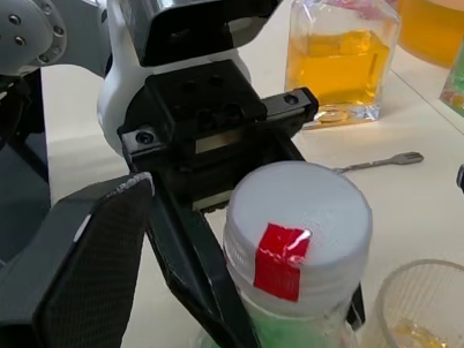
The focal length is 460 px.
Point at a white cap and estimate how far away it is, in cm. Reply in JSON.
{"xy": [290, 194], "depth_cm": 12.6}
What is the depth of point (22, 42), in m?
0.232
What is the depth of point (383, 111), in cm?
49.0
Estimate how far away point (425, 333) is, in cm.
24.6
